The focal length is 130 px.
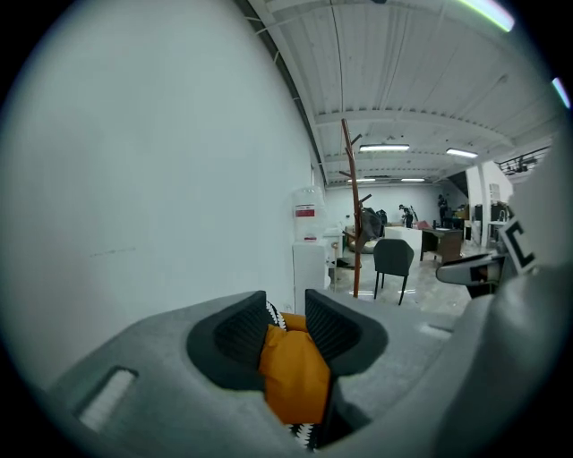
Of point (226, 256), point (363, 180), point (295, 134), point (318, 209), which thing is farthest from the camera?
point (363, 180)

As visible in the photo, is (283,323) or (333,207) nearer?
(283,323)

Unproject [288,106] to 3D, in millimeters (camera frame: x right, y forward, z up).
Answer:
(39, 1269, 1413)

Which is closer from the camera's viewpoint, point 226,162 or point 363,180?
point 226,162

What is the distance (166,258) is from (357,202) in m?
0.889

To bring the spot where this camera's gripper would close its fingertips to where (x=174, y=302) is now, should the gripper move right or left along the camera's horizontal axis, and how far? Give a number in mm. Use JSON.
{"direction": "left", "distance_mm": 291}

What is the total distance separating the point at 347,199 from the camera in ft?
14.689

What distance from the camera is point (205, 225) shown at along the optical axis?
379mm

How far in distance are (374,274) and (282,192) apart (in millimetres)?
2221

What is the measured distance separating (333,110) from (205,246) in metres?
2.726

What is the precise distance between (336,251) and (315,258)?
2.602 feet

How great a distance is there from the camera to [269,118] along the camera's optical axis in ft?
2.671

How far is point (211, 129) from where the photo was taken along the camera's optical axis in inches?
14.87

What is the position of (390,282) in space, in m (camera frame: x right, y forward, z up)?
(1.637, 1.696, -0.871)

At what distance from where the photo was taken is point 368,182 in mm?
4515

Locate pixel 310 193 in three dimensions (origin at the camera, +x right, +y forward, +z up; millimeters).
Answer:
(212, 1124, 281)

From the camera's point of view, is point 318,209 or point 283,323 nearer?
point 283,323

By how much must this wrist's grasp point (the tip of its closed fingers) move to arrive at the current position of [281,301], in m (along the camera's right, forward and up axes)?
(-0.035, 0.779, -0.481)

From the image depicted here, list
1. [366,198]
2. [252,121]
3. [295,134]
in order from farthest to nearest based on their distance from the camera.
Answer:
1. [295,134]
2. [366,198]
3. [252,121]

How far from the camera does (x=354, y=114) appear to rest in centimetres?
177.6

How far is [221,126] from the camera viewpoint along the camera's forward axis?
1.376 ft

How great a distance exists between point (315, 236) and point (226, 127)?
982 mm

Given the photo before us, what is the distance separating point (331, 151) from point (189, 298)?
4.073m

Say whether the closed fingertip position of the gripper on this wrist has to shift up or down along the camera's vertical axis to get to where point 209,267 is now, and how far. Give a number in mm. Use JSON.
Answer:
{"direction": "down", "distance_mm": 75}

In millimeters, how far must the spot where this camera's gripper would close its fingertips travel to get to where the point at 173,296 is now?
349

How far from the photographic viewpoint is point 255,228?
2.113 ft

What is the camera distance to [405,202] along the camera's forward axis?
158.77 inches
